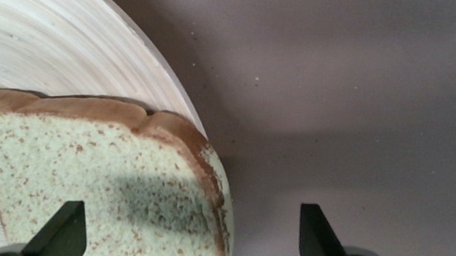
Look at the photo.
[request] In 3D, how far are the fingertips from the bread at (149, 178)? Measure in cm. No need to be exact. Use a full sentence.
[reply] Distance from the claw tips to the bread at (149, 178) is estimated at 3 cm.
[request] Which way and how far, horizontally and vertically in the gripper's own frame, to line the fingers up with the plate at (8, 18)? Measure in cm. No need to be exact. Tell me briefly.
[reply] Move 9 cm to the left and 9 cm up.
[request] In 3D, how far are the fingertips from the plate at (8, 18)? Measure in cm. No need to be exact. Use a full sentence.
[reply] Distance from the claw tips to the plate at (8, 18) is estimated at 13 cm.
